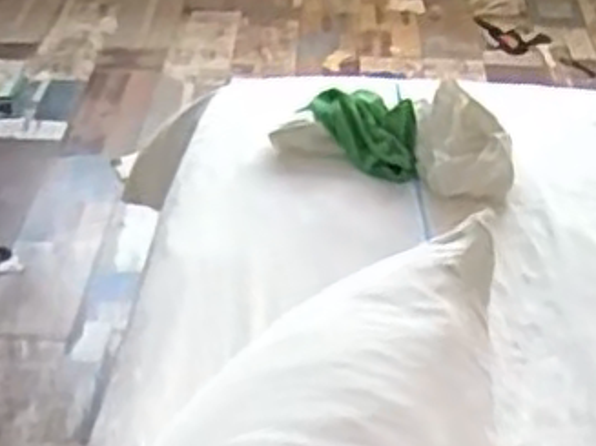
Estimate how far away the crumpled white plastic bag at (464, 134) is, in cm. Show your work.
Opposite edges: (453, 79), (453, 199)
Real size: about 16.2 cm
Size in pixels = 199 - 79 = 120 px
Focal length: about 1130 px
Depth = focal length * real size / size in pixels = 1130 * 16.2 / 120 = 152.6 cm
